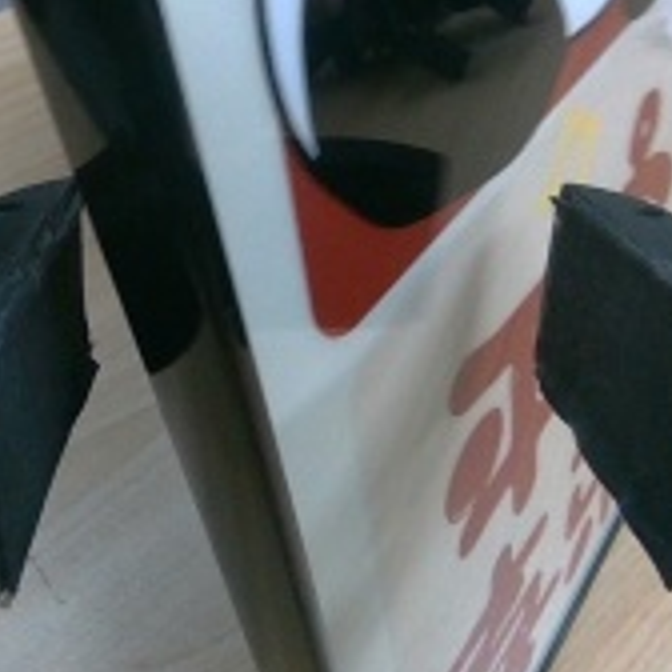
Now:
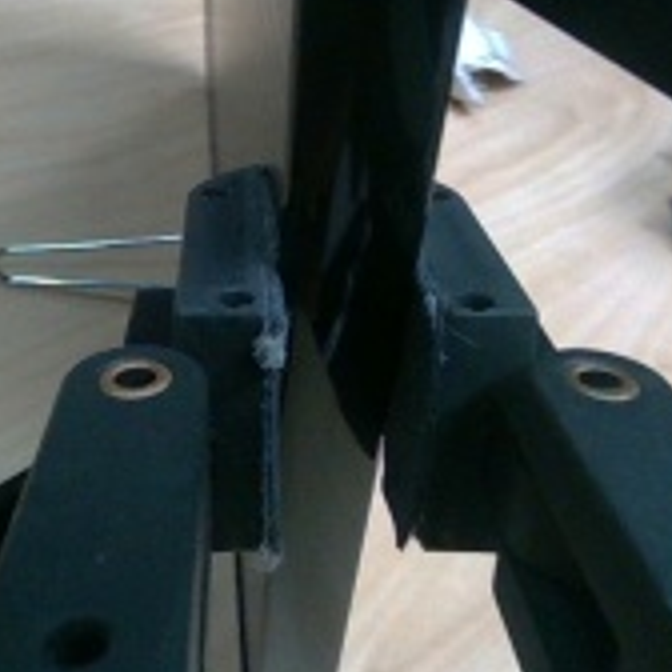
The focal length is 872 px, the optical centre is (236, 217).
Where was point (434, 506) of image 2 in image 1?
on the gripper
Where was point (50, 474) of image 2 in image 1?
on the gripper
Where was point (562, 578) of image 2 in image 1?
on the gripper
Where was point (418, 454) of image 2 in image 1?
on the gripper
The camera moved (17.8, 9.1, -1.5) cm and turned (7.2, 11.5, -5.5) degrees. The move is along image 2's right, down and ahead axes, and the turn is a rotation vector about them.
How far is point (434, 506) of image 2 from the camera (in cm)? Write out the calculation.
In image 1: it moves with the camera, so can't triangulate
Depth ~ 8.2 cm
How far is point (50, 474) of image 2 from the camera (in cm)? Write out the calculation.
In image 1: it moves with the camera, so can't triangulate
Depth ~ 6.2 cm
